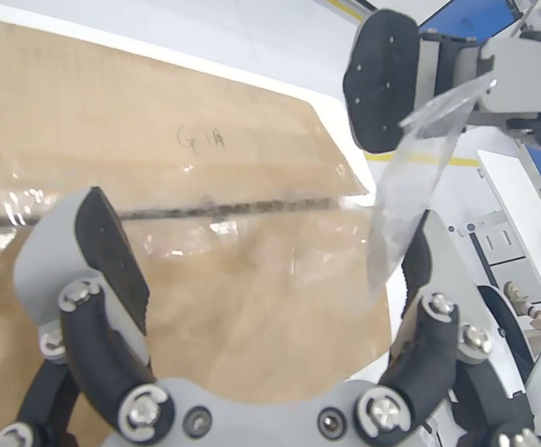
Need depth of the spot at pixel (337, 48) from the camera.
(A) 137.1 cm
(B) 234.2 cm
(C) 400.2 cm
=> B
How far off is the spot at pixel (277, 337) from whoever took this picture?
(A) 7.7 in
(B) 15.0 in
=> A
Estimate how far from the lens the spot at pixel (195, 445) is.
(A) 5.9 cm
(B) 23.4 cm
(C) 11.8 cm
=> A
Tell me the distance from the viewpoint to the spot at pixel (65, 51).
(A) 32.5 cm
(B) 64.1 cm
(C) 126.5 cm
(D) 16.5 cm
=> D
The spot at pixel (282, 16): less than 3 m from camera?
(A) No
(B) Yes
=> B
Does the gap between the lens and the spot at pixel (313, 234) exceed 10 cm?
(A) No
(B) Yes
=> B
